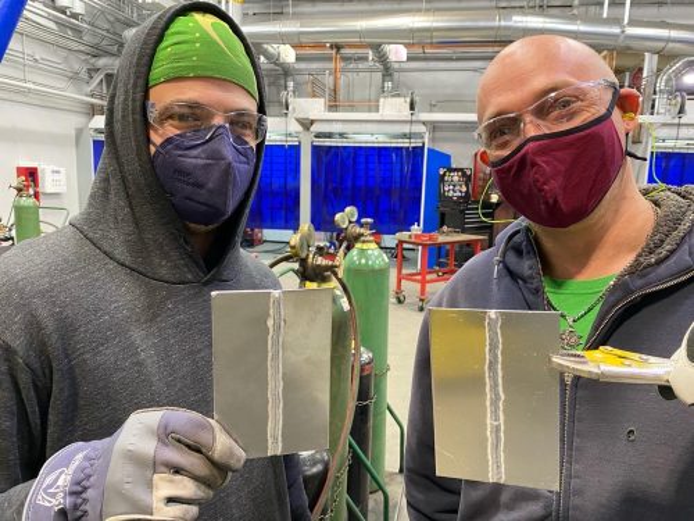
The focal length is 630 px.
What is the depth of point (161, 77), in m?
0.73
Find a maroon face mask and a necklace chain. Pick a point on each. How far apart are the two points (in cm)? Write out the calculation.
Maroon face mask: pixel (561, 172), depth: about 74.4 cm
Necklace chain: pixel (571, 331), depth: about 73.5 cm
Gap in the image plane: about 18.7 cm
Depth gap = 74.4 - 73.5 = 0.9 cm
Total distance = sqrt(gap in the image plane^2 + depth gap^2) = sqrt(18.7^2 + 0.9^2) = 18.7 cm
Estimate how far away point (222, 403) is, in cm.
56.1
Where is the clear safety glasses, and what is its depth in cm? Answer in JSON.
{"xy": [548, 116], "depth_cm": 75.4}
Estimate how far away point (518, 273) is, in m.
0.78
